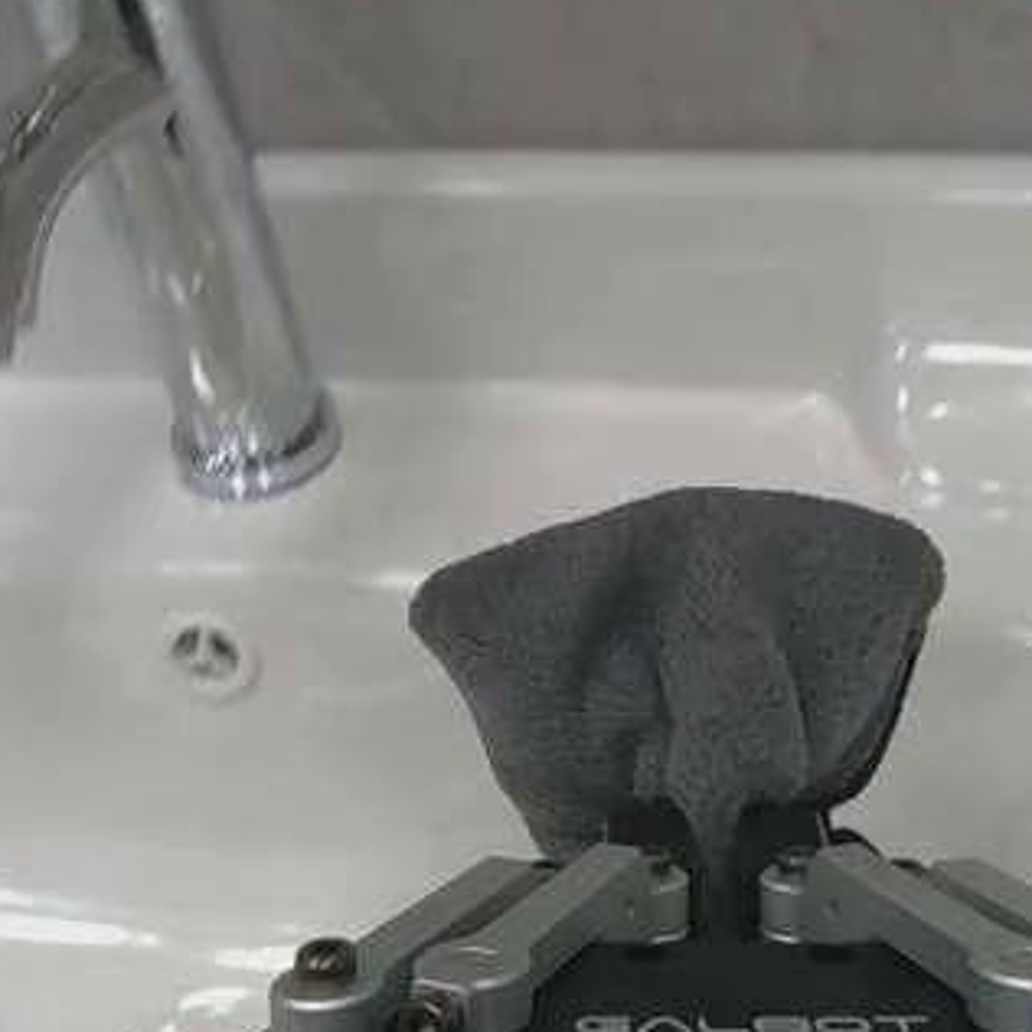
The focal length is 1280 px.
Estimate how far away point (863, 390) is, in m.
0.386
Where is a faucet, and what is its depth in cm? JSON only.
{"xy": [132, 112], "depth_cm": 27.9}
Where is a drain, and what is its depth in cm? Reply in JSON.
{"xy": [207, 651], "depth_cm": 35.8}
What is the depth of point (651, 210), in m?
0.375
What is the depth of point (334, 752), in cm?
36.8
